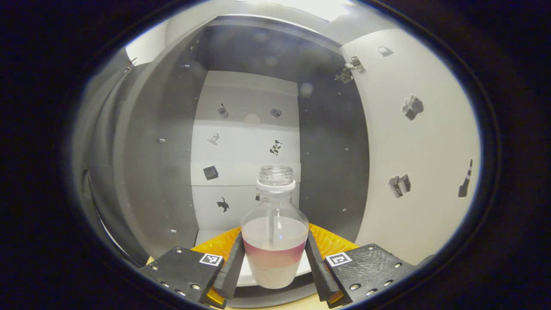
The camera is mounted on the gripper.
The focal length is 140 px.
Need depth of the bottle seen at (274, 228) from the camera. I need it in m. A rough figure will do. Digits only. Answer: 0.09
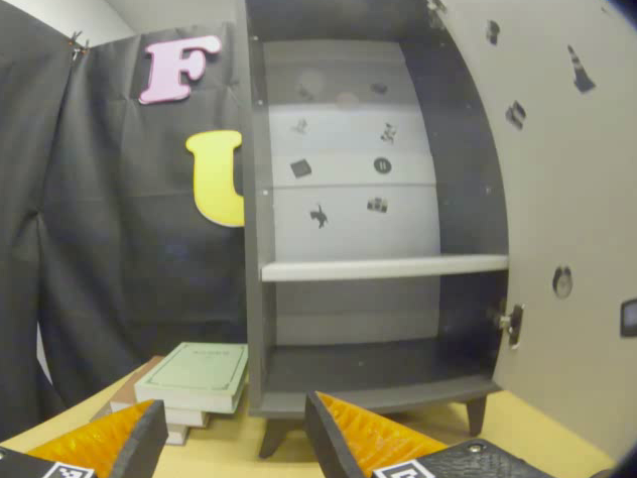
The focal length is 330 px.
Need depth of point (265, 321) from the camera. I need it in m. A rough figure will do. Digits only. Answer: 0.40
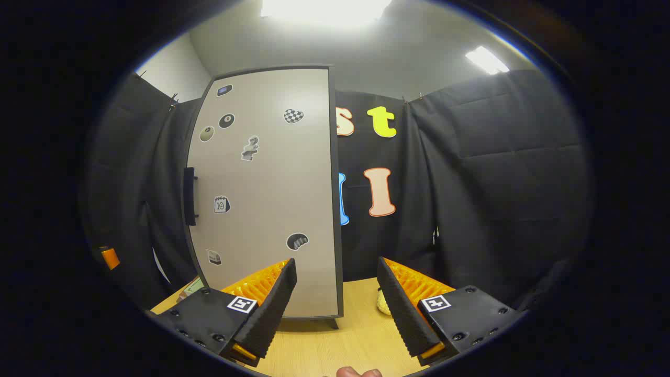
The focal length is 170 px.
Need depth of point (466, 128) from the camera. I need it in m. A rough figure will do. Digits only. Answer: 0.62
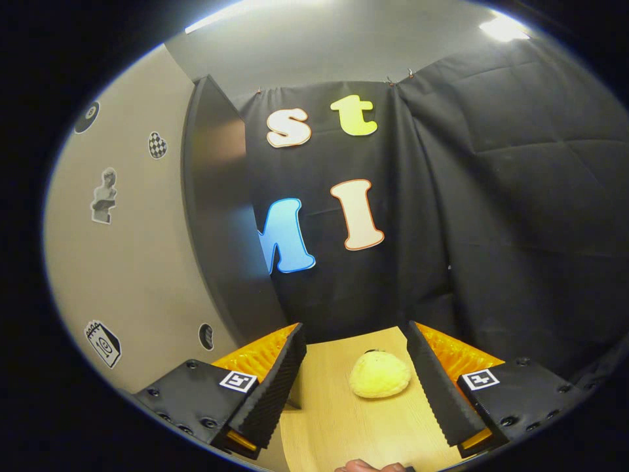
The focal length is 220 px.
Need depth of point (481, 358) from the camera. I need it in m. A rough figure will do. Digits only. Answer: 0.06
